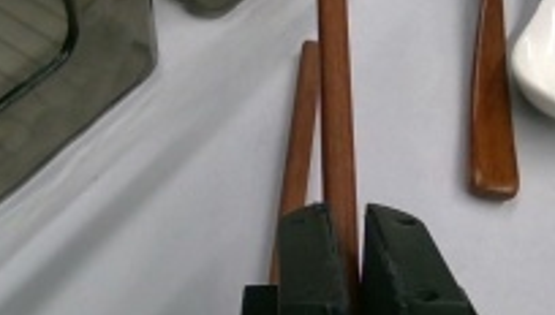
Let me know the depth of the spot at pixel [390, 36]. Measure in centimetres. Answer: Roughly 22.4 cm.
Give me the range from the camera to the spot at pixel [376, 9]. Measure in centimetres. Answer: 23.3 cm from the camera.
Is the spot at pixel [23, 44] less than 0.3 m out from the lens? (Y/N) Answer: Y.
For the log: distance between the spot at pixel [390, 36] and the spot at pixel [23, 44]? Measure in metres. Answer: Close to 0.129 m.
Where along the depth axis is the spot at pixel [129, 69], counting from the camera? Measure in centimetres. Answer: The depth is 19.0 cm.
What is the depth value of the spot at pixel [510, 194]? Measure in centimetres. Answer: The depth is 18.0 cm.
